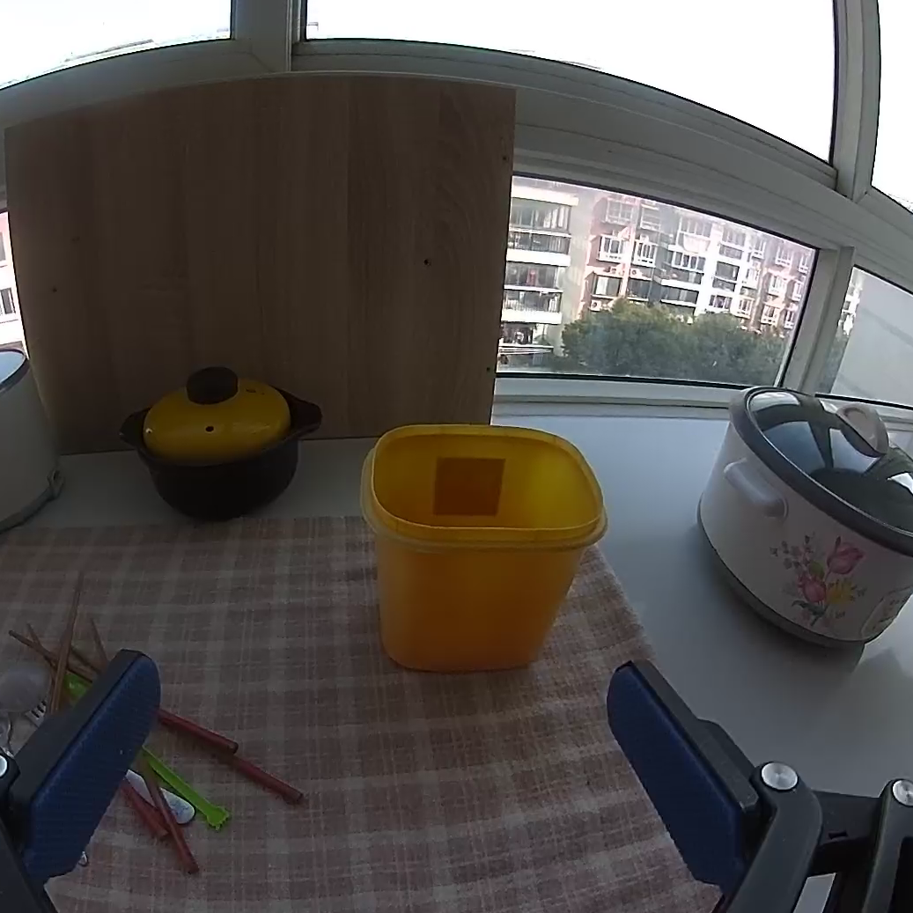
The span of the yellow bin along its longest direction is 171 mm.
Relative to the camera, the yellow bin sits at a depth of 400 mm.
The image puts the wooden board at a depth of 503 mm.
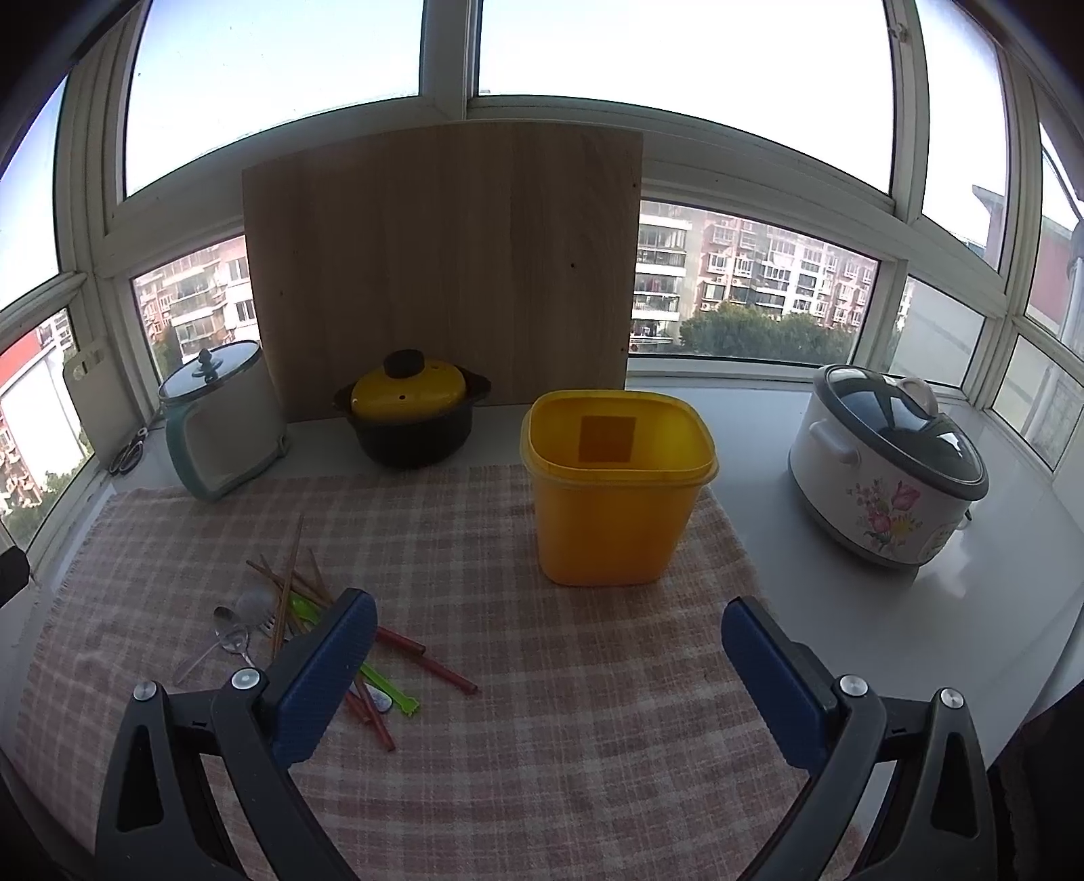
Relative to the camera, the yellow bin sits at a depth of 380 mm.
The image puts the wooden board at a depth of 481 mm.
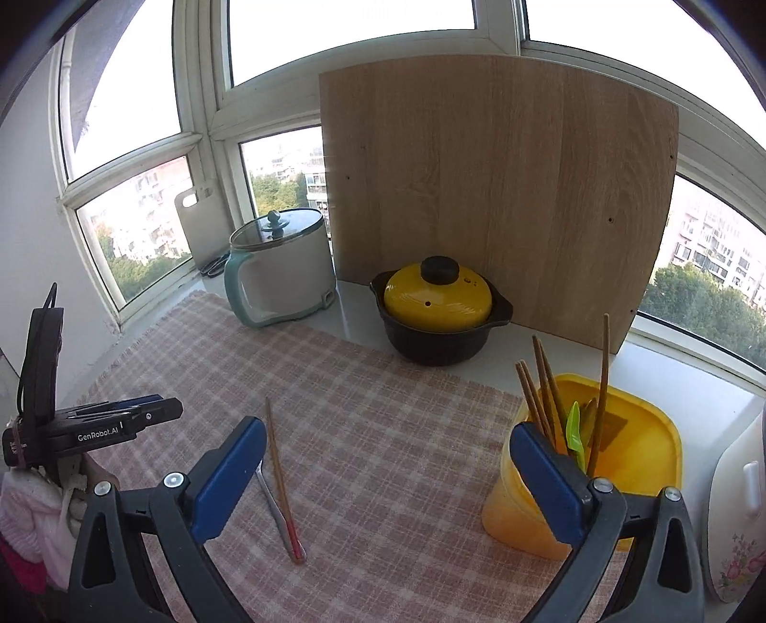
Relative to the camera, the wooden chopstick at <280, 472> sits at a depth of 288 mm.
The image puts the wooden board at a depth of 313 mm.
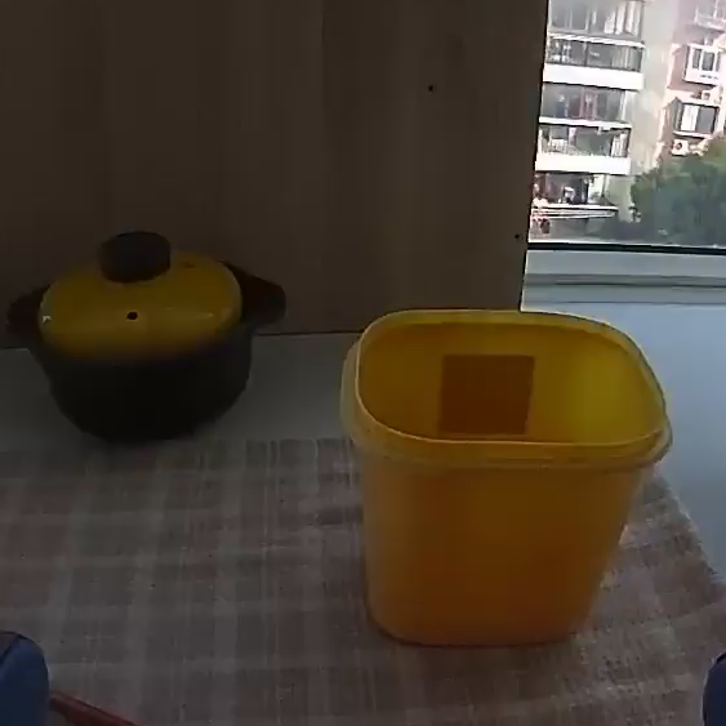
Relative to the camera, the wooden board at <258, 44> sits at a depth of 539 mm.
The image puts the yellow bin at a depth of 434 mm.
